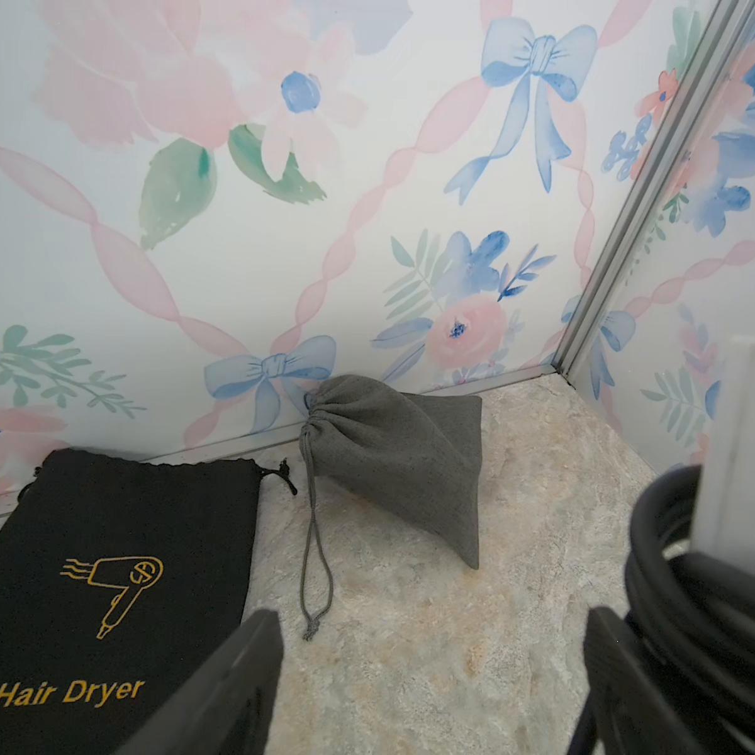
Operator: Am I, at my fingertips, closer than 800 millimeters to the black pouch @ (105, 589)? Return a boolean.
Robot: True
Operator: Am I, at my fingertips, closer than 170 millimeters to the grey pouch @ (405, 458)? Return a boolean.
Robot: False
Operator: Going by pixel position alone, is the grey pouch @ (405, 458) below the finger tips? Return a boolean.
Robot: False
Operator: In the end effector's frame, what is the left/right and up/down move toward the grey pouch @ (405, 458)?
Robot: Left 33 millimeters; down 160 millimeters
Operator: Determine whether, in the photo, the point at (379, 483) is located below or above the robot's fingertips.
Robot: Above
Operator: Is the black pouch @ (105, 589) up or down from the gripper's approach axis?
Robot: Down
